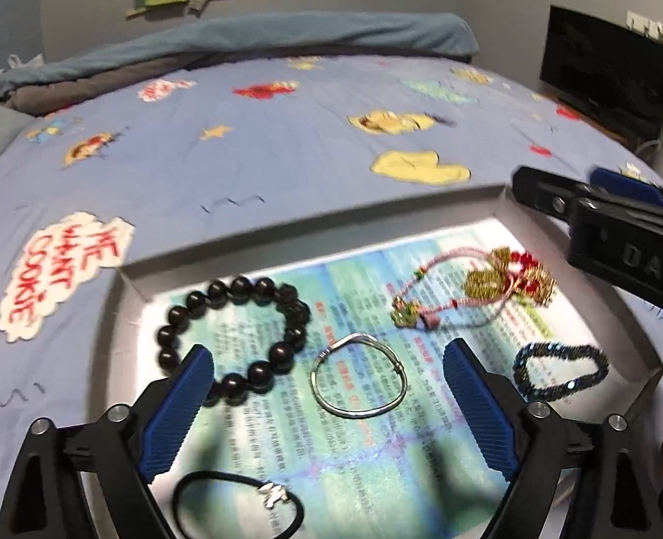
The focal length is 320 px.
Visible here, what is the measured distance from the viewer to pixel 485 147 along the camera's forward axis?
35.5 cm

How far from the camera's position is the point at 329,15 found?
786 millimetres

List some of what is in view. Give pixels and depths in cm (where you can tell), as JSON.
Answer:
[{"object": "silver bangle", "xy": [358, 374]}, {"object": "black bead bracelet", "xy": [232, 333]}, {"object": "black hair tie", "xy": [237, 513]}, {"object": "blue beaded bracelet", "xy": [561, 371]}, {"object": "cartoon bedspread", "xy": [278, 148], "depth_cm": 33.8}, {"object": "shallow grey box lid", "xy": [458, 202], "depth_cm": 22.1}]

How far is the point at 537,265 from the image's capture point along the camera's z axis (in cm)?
19.5

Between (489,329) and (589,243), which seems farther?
(489,329)

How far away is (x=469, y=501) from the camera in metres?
0.11

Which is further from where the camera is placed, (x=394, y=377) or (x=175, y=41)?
(x=175, y=41)

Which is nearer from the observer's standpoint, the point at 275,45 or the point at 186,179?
the point at 186,179

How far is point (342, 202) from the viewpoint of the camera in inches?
10.18

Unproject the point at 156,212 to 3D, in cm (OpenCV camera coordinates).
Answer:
(-16.0, -5.2, 25.5)

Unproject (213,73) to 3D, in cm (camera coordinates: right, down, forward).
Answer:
(-30.8, -50.9, 66.8)

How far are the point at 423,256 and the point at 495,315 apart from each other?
6.5 centimetres

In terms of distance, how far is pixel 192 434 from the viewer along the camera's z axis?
0.13 m

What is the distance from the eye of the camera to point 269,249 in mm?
195

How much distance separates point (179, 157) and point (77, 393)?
11.46 inches

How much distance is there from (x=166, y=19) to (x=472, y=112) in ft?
6.48

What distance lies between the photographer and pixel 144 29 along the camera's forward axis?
1274mm

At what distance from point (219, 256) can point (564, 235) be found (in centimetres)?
23.7
